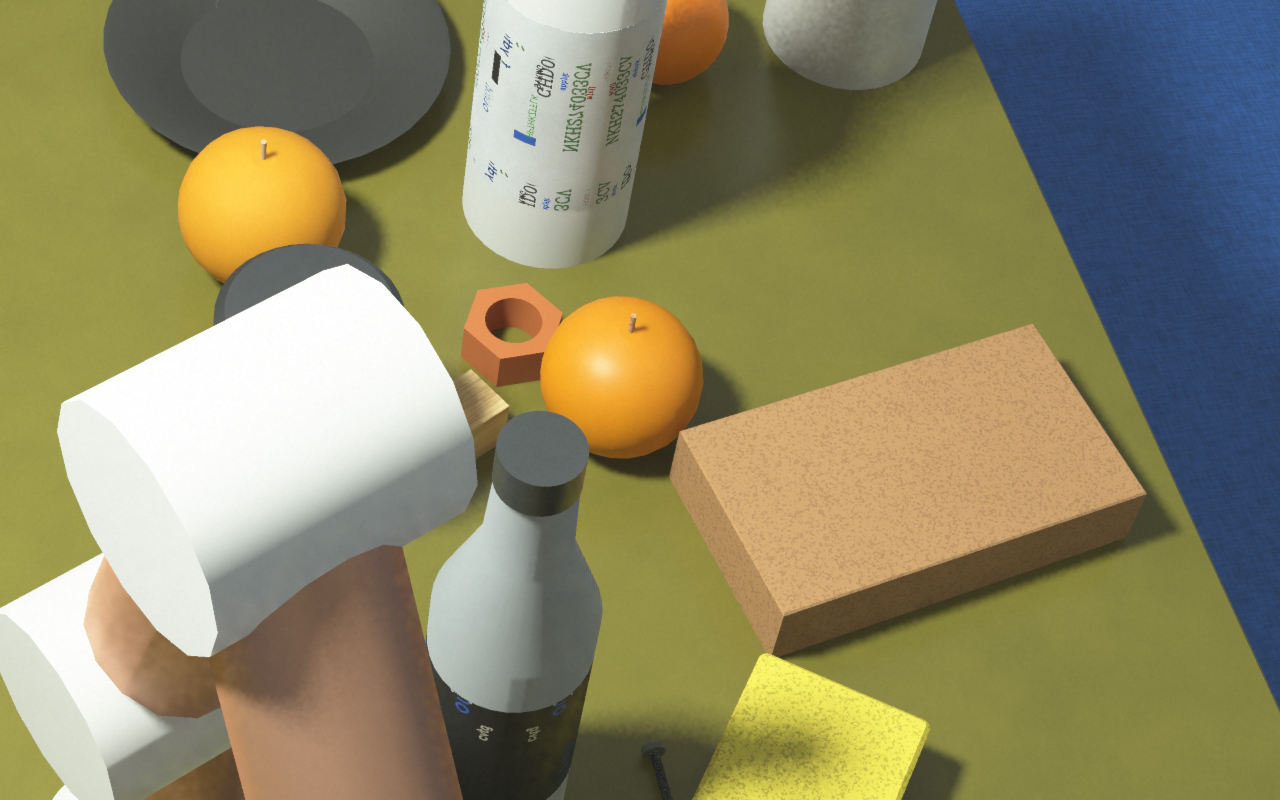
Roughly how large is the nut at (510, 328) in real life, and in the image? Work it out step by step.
Real size ≈ 4.7 cm
Opposite edges: (491, 381), (527, 284)
Apparent size = sqrt((527 - 491)^2 + (381 - 284)^2) = 103 px
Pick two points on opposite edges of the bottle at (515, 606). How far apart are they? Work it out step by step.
Real size ≈ 5.9 cm
Opposite edges: (431, 596), (601, 617)
Apparent size = sqrt((601 - 431)^2 + (617 - 596)^2) = 171 px
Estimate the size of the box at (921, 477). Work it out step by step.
Real size ≈ 17.8 cm
Opposite edges: (710, 550), (1096, 418)
Apparent size = sqrt((1096 - 710)^2 + (550 - 418)^2) = 408 px
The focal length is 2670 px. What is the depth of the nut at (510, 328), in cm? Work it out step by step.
Distance = focal length * real size / apparent size = 2670 * 4.7 / 103 = 121.8 cm
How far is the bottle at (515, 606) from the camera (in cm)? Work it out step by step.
Distance = focal length * real size / apparent size = 2670 * 5.9 / 171 = 92.1 cm
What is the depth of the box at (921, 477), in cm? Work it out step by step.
Distance = focal length * real size / apparent size = 2670 * 17.8 / 408 = 116.5 cm
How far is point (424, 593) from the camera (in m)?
1.09
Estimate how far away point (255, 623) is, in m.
0.68
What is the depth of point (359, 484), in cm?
67.4
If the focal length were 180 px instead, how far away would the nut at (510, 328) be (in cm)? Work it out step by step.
Distance = focal length * real size / apparent size = 180 * 4.7 / 103 = 8.2 cm
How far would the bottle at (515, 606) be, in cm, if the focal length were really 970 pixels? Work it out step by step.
Distance = focal length * real size / apparent size = 970 * 5.9 / 171 = 33.5 cm
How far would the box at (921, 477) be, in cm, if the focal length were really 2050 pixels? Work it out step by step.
Distance = focal length * real size / apparent size = 2050 * 17.8 / 408 = 89.4 cm
